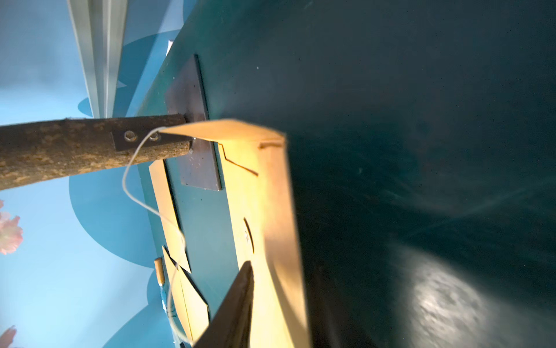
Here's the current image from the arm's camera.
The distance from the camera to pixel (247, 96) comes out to 16.0 cm.
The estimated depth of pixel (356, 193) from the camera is 10.3 cm.
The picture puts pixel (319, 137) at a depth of 11.4 cm.
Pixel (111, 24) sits 15.1 cm from the camera.
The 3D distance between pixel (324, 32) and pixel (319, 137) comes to 5.1 cm.
